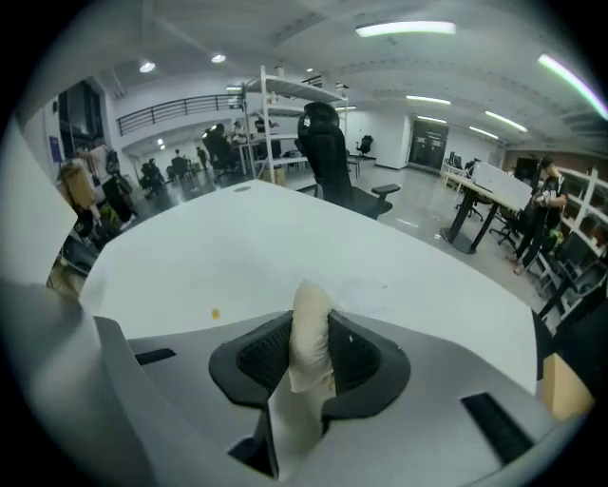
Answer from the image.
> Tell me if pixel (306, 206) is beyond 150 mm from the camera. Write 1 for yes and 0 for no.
1
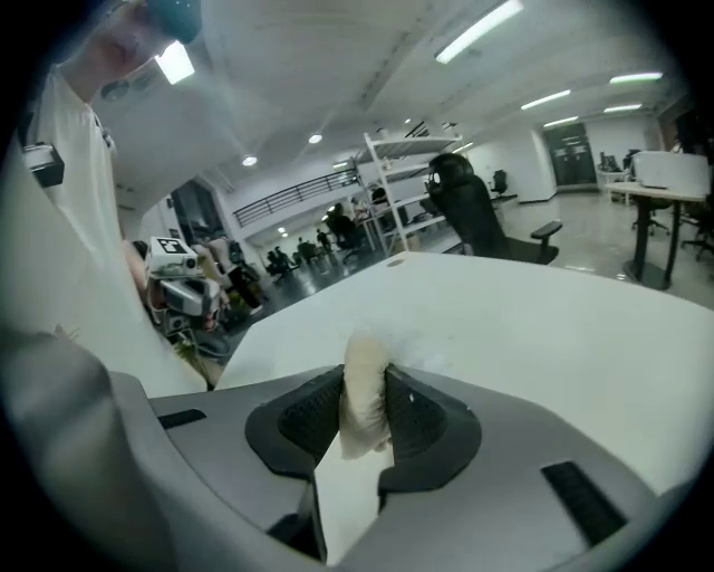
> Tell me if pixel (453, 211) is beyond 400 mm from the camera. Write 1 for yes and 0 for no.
1
